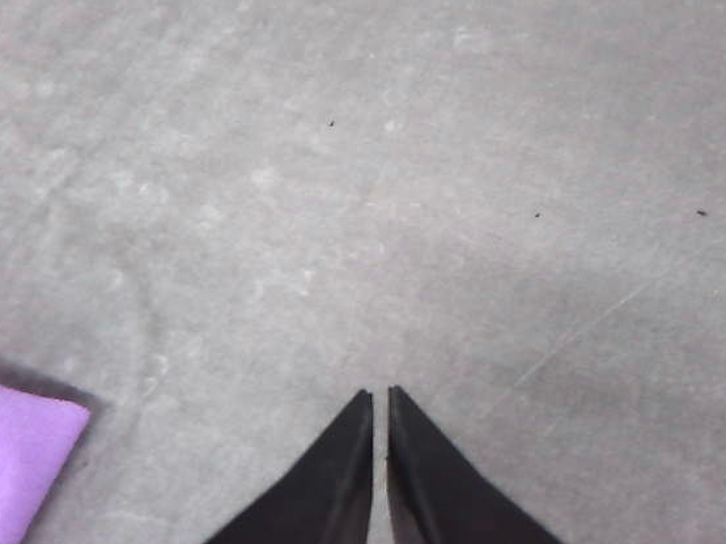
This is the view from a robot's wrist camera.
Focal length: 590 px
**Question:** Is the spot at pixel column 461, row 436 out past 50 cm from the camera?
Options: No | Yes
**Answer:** No

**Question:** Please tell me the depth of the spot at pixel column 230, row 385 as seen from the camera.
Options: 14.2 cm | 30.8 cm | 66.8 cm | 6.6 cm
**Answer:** 30.8 cm

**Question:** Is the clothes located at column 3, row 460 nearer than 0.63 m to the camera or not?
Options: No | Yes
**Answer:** Yes

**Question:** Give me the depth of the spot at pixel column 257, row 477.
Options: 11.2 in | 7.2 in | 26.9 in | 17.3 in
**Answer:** 11.2 in

